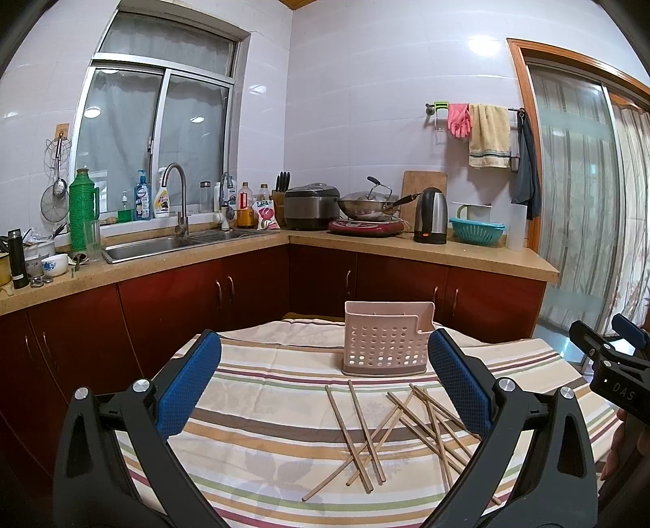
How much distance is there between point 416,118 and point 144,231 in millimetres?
1633

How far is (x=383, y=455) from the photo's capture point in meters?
0.281

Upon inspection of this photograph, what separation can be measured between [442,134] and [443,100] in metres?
0.222

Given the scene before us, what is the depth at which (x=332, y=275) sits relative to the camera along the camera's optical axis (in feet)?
3.512

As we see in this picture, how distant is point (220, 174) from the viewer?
1558mm

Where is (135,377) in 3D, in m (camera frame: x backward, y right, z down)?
(-0.590, -0.639, 0.389)

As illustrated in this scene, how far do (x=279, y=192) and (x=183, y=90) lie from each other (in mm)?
1010

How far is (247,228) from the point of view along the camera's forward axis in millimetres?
1391

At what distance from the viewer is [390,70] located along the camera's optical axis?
1.223m

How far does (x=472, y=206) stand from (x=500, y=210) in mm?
252

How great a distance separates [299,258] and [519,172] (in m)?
1.186

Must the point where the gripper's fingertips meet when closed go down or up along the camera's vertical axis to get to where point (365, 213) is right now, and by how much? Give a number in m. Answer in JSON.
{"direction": "up", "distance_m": 0.262}

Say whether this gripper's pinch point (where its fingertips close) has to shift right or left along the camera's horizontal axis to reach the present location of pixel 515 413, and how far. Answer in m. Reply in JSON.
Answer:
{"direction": "right", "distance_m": 0.060}

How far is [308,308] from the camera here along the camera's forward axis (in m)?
1.189

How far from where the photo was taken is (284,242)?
1.132m

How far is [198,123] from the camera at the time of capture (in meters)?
1.336

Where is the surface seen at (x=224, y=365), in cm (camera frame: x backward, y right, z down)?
(-48.7, -22.5, 22.9)

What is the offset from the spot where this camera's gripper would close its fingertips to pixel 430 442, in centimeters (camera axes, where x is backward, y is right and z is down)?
(-15.8, 16.2, 24.6)

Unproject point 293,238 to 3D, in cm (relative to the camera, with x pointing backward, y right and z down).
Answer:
(-114.5, -14.9, -11.0)

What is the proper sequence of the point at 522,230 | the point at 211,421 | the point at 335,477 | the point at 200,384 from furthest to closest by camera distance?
the point at 522,230 > the point at 211,421 > the point at 335,477 > the point at 200,384

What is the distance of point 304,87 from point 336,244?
1418 mm

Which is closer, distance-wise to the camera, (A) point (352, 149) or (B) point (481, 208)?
(B) point (481, 208)

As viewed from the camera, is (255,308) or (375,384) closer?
(375,384)

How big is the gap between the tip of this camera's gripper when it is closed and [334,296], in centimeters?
96.5

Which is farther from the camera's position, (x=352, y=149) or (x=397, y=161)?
(x=352, y=149)

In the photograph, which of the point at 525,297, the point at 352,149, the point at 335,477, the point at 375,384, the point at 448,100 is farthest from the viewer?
the point at 352,149

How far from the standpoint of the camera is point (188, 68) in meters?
1.060
